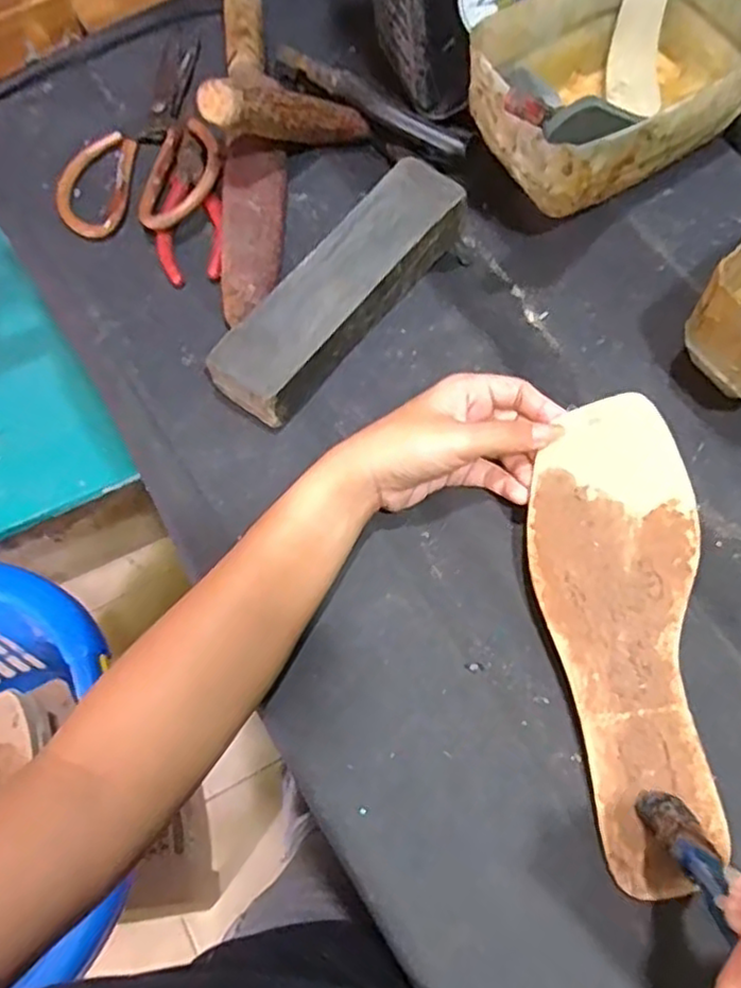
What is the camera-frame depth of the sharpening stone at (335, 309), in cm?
44.8
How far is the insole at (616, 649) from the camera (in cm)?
36.8
